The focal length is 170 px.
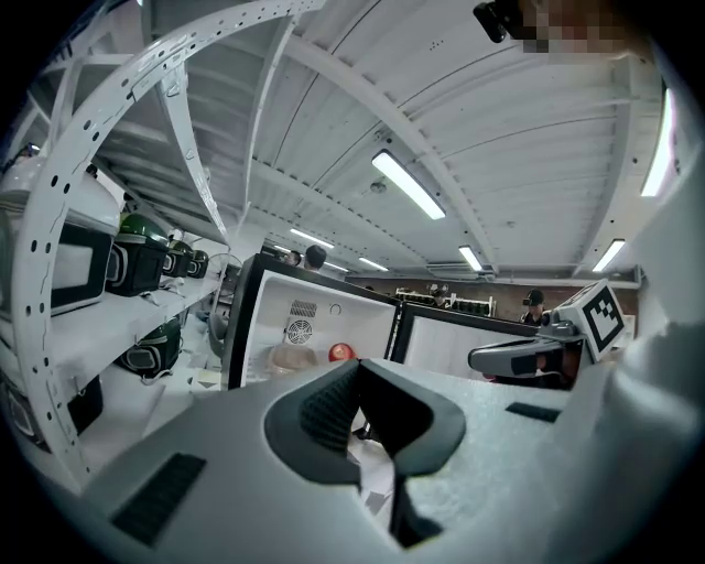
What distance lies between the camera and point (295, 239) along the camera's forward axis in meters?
4.63

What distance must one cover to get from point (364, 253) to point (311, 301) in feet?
13.87

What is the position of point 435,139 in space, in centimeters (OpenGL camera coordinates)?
(81.9, 142.3, -129.0)

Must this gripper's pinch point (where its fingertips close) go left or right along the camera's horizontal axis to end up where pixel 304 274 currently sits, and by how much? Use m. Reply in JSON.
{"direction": "left", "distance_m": 0.102}

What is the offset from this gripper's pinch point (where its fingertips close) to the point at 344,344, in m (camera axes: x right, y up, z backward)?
(-0.043, -0.156, -0.401)

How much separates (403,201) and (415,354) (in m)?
2.52

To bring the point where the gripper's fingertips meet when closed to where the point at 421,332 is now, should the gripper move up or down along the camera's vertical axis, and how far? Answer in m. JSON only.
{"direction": "down", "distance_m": 0.092}

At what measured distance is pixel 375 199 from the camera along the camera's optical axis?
8.466ft

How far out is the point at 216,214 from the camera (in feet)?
2.06

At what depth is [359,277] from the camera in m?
4.94

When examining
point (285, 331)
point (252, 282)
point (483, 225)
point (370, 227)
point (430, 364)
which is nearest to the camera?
point (252, 282)

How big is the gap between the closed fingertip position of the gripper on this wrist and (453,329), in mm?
391

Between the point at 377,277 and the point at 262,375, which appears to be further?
the point at 377,277

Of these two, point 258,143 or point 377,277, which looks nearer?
point 258,143

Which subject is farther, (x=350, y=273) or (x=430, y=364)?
(x=350, y=273)

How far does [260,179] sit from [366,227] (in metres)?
2.25

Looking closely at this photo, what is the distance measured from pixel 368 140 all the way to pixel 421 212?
1458mm

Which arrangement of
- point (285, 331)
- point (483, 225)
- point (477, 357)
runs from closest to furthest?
1. point (477, 357)
2. point (285, 331)
3. point (483, 225)

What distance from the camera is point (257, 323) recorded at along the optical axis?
16.75 inches

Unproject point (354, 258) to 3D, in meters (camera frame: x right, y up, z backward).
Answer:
(-0.024, 0.584, -4.607)

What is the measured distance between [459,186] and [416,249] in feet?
7.70

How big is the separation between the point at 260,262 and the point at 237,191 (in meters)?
1.41

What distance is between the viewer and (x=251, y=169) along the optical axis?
213.9 cm

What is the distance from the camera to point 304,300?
52.1 centimetres

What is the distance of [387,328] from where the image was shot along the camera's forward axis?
48.4 cm

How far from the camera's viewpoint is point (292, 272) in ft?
0.95

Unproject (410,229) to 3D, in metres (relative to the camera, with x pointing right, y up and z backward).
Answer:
(1.126, 1.010, -3.213)
